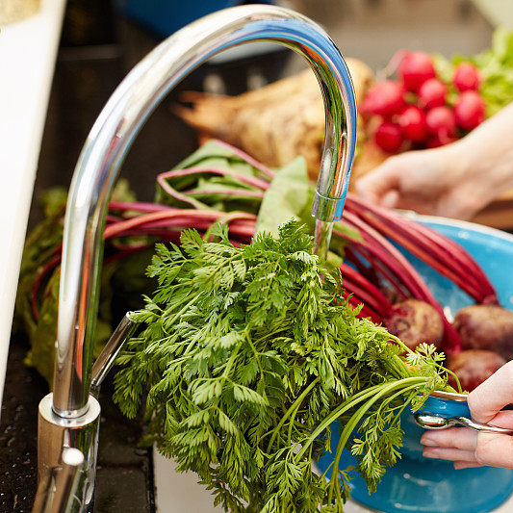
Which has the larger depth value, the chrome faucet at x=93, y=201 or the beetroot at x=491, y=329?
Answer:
beetroot
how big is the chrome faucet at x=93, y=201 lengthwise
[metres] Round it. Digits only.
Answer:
0.31
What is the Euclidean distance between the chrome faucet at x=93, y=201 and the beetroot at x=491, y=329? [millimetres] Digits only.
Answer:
403
